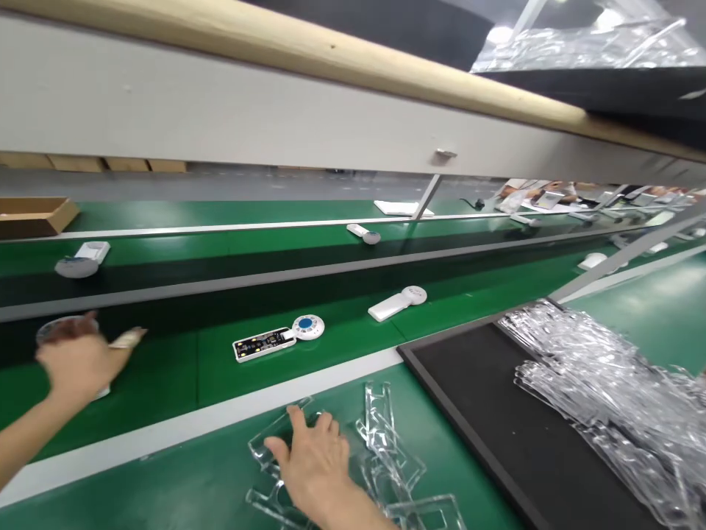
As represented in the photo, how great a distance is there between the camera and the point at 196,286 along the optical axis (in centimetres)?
51.1

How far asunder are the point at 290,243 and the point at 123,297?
1.546ft

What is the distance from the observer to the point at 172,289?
49.3 centimetres

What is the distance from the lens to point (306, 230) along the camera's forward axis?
866mm

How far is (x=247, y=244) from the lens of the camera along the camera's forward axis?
75.7cm

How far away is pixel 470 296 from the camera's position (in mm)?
738

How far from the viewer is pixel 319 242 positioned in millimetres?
834

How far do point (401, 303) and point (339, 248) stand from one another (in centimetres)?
37.0

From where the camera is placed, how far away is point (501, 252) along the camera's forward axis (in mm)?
1062

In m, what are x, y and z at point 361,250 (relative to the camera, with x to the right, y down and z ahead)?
(0.032, -0.075, 0.888)

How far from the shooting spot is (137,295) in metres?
0.467

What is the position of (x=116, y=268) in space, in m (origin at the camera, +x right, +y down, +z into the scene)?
(-0.615, 0.011, 0.560)

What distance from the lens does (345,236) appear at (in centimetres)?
88.6

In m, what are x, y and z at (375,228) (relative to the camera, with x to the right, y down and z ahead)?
(0.108, -0.242, 1.136)
